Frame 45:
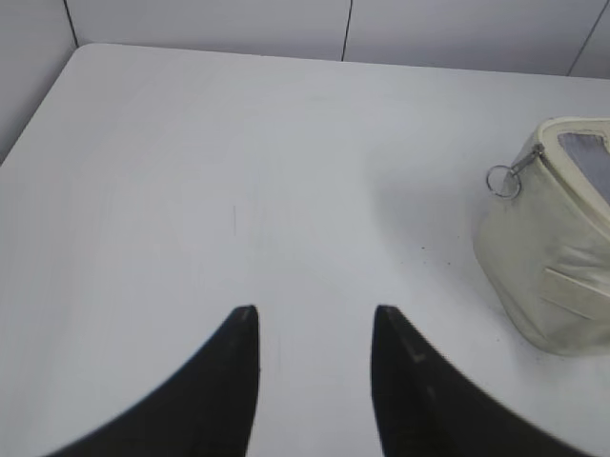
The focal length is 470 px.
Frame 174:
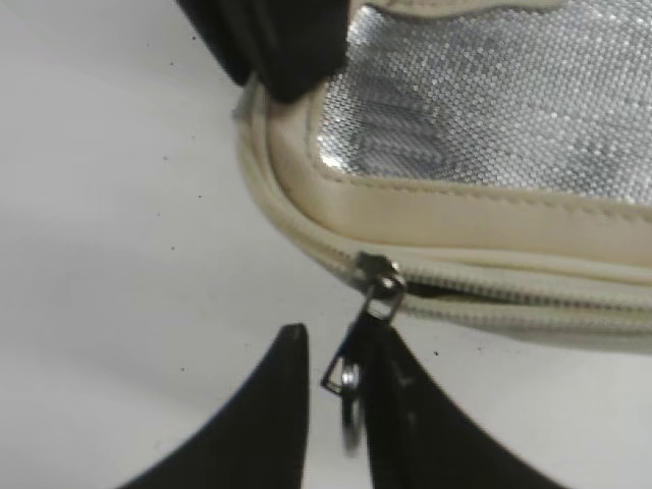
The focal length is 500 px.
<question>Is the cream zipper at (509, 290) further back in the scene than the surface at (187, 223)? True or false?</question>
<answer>False</answer>
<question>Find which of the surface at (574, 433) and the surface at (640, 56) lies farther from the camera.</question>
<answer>Comparing the surface at (640, 56) and the surface at (574, 433), the more distant object is the surface at (574, 433).</answer>
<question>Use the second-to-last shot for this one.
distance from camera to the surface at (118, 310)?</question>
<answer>The surface at (118, 310) lies at roughly 38.5 centimeters from the camera.</answer>
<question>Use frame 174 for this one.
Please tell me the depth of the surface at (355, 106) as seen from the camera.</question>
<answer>From where the picture was taken, the surface at (355, 106) is about 10.1 centimeters away.</answer>
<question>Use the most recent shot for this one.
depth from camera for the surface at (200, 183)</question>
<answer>The estimated depth of the surface at (200, 183) from the camera is 26.2 centimeters.</answer>
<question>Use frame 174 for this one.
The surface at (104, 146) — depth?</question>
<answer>The distance from the camera to the surface at (104, 146) is 28.0 centimeters.</answer>
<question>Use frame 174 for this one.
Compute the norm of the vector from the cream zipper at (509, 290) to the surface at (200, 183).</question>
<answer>Going straight from the cream zipper at (509, 290) to the surface at (200, 183) covers 20.3 centimeters.</answer>
